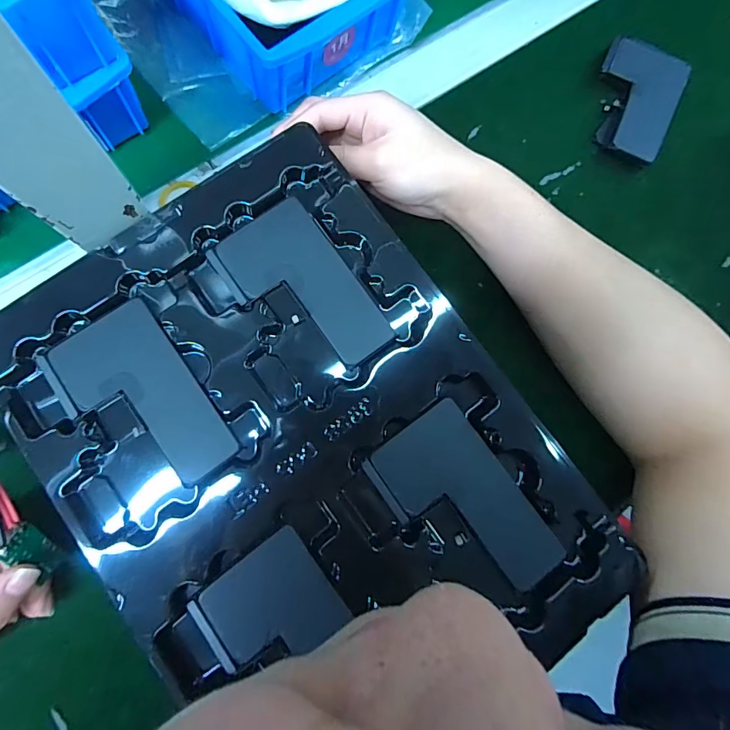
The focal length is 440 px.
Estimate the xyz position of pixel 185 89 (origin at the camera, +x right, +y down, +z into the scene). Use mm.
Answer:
(-135, -207, 296)

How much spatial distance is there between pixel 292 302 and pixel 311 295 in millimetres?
10

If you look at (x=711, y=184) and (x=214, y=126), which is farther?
(x=711, y=184)

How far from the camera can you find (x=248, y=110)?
11.87 inches

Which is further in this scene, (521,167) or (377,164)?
(521,167)

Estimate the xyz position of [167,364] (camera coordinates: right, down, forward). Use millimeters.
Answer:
(-102, -1, 218)

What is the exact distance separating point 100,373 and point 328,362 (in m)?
0.116

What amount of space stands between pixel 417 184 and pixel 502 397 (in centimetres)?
13.1

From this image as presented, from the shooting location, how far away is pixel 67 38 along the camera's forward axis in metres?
0.195

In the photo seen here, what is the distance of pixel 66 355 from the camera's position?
8.18 inches

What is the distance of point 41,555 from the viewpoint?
220 mm

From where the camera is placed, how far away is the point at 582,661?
0.758 feet

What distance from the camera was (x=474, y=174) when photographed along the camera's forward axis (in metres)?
0.255

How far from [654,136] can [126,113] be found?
1.231ft

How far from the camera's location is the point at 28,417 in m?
0.202

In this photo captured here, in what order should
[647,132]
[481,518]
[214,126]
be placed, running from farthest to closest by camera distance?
1. [647,132]
2. [214,126]
3. [481,518]

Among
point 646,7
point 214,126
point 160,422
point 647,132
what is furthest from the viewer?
point 646,7

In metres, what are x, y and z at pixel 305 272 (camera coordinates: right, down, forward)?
(-0.033, -0.051, 0.230)

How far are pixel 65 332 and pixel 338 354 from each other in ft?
0.458

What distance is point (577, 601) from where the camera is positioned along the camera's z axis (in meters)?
0.235

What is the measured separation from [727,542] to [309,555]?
193mm

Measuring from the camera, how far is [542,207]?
0.259 m

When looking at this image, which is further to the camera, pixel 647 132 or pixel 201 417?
pixel 647 132
